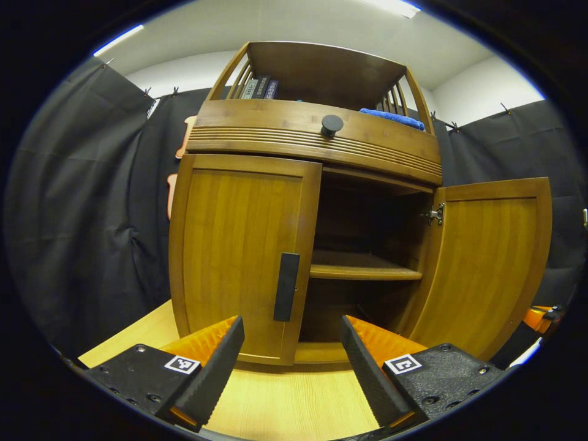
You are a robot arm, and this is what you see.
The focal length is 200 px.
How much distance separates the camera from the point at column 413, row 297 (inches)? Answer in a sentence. Measured from the camera, the point at column 413, row 297 is 15in away.
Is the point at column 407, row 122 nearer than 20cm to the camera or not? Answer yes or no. no
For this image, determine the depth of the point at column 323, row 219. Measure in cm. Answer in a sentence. Looking through the camera, the point at column 323, row 219 is about 69cm away.
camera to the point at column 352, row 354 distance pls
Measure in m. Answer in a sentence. The z-distance from the camera to the point at column 352, row 354 is 0.10m.
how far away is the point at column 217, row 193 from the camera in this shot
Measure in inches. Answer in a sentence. Seen from the camera, the point at column 217, row 193 lies at a depth of 14in.
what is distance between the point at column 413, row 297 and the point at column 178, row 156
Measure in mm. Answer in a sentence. The distance separating the point at column 413, row 297 and the point at column 178, row 156 is roughly 1219mm.
